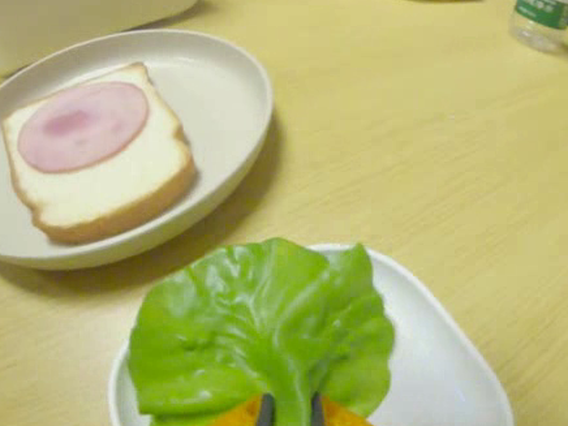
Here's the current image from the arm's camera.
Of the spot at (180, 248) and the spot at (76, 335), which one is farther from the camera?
spot at (180, 248)
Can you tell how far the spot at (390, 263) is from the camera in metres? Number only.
0.190
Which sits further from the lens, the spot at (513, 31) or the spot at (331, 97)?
spot at (513, 31)
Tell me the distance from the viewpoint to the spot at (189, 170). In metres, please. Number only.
0.211
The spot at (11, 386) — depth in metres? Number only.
0.154
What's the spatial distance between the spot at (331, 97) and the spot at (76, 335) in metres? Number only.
0.236
